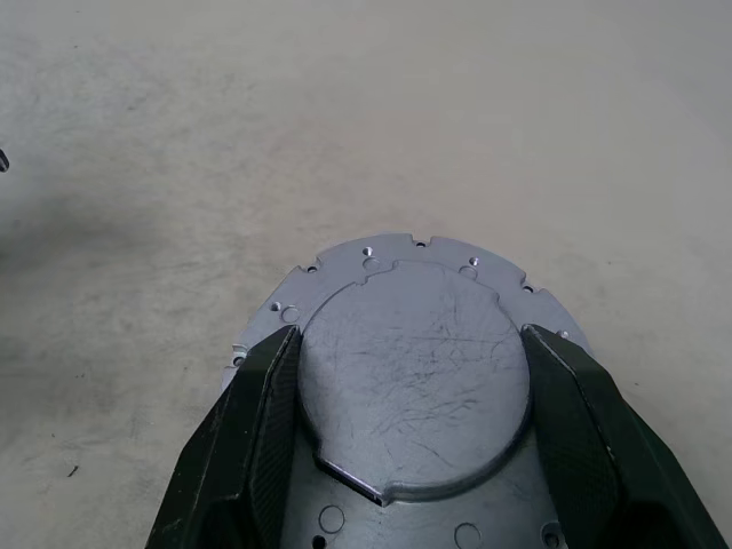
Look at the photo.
Give me the depth of the spot at pixel (x=334, y=187).
[a] 767 millimetres [b] 180 millimetres [c] 372 millimetres
=> b
Find the depth of the spot at pixel (x=575, y=284).
[a] 787 millimetres [b] 452 millimetres [c] 149 millimetres [d] 260 millimetres
=> c
Let me know how far beyond the spot at pixel (x=287, y=295) the spot at pixel (x=88, y=273) sits along the viewing direction.
[a] 21 millimetres [b] 39 millimetres
=> b
Give the depth of the spot at pixel (x=372, y=452) relative to the camera.
[a] 86 millimetres [b] 128 millimetres
=> a
Camera distance of the spot at pixel (x=273, y=176)?
[a] 184 millimetres [b] 342 millimetres
=> a
Depth estimate for the spot at pixel (x=405, y=527), please.
[a] 81 millimetres [b] 170 millimetres [c] 117 millimetres [d] 246 millimetres
=> a
